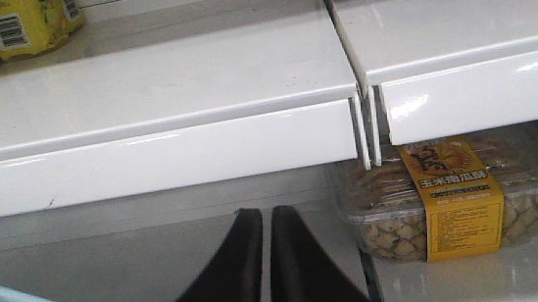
Depth-wise, along the approach, the orange label @ (x=450, y=196) lies in front of the fingers by 309 millimeters.
Horizontally, the orange label @ (x=450, y=196) is offset from the gripper to the right.
